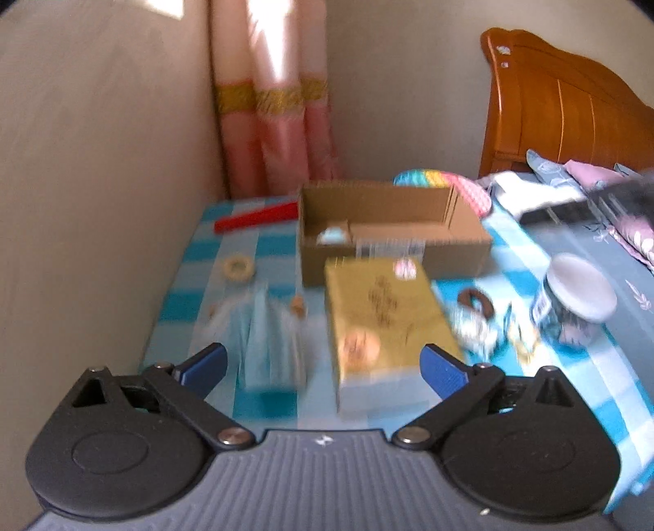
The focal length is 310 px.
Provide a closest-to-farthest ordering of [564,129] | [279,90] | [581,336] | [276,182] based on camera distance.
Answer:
[581,336] < [279,90] < [276,182] < [564,129]

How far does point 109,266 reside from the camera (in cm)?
22.9

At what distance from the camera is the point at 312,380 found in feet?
0.854

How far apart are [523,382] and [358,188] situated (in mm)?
365

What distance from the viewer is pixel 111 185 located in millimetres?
227

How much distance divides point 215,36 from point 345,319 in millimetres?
600

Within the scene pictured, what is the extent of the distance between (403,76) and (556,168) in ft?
2.260

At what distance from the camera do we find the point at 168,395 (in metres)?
0.073

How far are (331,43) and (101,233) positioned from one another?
1050 millimetres

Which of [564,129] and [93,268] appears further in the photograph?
[564,129]

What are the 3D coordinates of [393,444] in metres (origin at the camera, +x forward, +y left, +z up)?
(0.059, -0.015, -0.037)

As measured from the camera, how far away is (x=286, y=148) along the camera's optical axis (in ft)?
1.778

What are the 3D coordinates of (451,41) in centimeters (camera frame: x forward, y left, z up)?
(84.6, -49.5, 91.0)

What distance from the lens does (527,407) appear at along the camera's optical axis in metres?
0.062

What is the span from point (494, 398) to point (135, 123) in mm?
380

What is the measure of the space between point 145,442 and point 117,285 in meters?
0.247

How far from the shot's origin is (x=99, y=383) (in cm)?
7.4

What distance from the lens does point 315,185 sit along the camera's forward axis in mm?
406

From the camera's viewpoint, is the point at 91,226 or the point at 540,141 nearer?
the point at 91,226

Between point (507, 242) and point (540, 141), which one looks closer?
point (507, 242)

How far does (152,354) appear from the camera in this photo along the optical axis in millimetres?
280

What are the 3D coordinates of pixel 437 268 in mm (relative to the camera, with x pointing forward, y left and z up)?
(338, -132, 7)

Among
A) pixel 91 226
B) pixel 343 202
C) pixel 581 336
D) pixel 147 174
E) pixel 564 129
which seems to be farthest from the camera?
pixel 564 129
